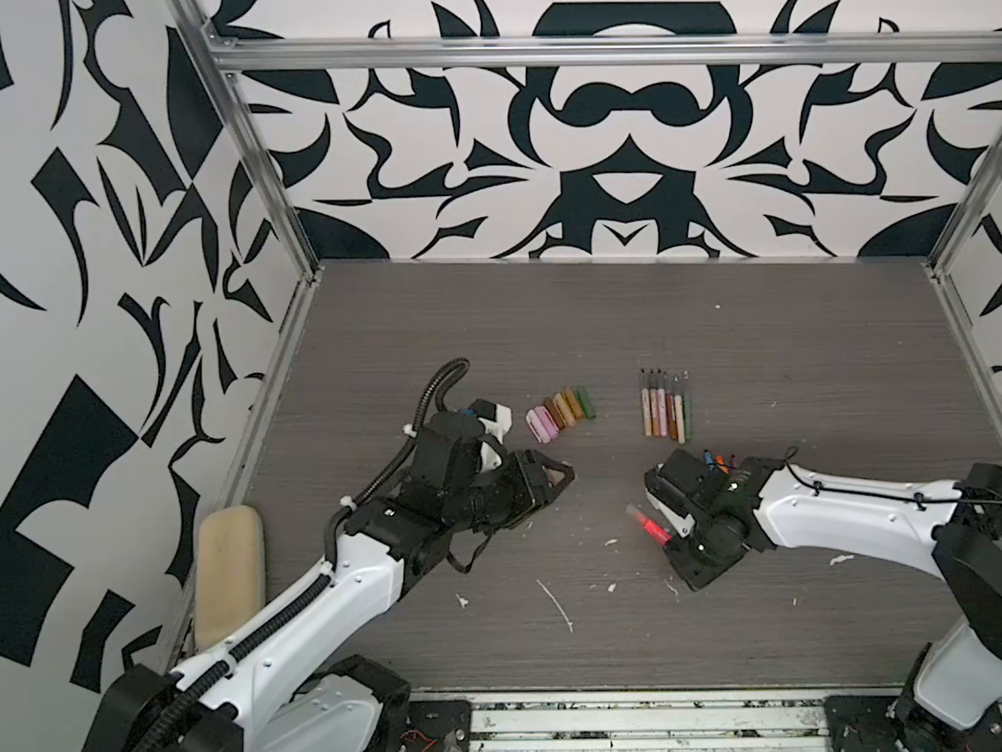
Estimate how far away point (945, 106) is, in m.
1.044
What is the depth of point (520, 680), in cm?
79.4
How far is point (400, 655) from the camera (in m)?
0.815
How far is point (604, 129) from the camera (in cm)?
107.3
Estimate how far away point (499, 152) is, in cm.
110.1
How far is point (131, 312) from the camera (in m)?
0.812
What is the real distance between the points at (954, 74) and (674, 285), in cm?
55.4
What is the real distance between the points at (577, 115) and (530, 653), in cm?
77.0
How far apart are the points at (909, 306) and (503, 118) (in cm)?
78.1
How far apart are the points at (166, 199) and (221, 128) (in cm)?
18.6
